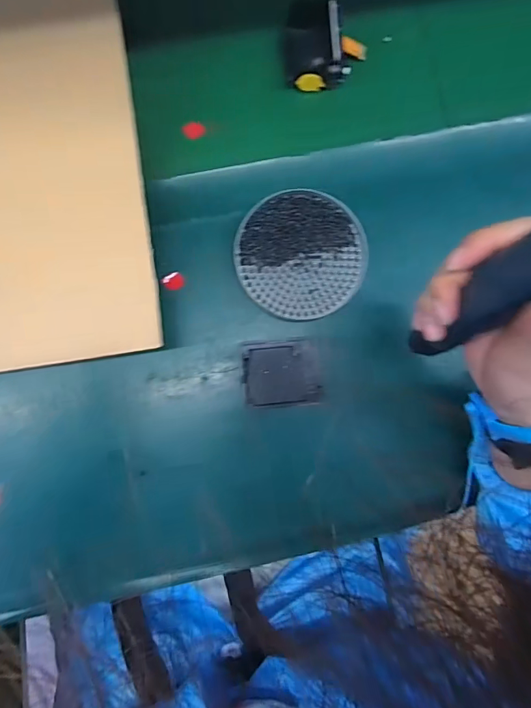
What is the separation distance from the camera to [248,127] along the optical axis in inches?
16.56

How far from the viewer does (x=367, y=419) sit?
45.2cm

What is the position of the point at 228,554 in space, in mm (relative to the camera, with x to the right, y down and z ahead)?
(-41, 222, 472)

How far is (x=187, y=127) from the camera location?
1.345 feet

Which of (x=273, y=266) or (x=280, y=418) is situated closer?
(x=273, y=266)

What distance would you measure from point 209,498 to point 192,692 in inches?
7.02

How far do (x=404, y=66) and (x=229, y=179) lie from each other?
0.702 feet

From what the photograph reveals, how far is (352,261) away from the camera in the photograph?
1.272 feet

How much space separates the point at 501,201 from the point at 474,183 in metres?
0.03

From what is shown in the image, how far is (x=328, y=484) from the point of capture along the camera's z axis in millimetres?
471

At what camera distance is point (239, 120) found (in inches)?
16.45

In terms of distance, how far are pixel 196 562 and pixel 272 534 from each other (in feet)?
0.29

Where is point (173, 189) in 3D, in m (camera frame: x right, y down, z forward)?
(-0.082, -0.147, 0.379)

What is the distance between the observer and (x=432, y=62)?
1.382 ft

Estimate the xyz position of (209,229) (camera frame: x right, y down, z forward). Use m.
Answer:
(-0.050, -0.113, 0.385)

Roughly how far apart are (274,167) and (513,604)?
425 millimetres

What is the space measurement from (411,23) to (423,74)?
0.171 feet

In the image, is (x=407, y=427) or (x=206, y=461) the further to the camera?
(x=206, y=461)

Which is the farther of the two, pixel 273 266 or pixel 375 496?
pixel 375 496

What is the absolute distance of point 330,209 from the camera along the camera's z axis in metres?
0.38

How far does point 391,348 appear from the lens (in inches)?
16.96
